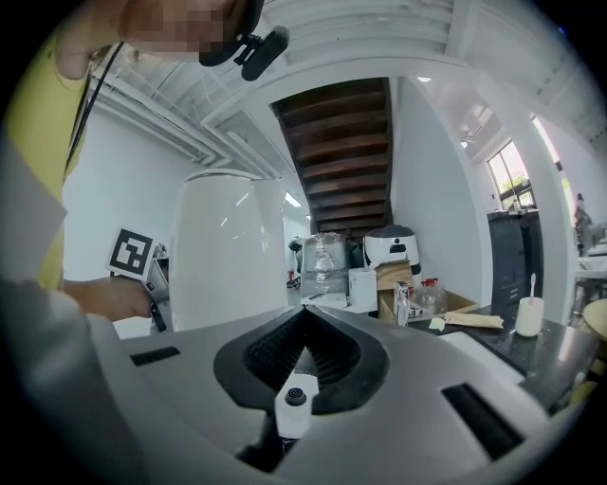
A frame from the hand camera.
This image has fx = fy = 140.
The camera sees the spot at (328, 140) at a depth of 5.3 ft.
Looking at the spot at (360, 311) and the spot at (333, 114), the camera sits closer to the spot at (360, 311).
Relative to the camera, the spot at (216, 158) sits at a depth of 5.9 ft.
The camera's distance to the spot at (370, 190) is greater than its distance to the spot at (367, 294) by 3.2 ft.
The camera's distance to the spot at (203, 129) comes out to 4.6 ft.
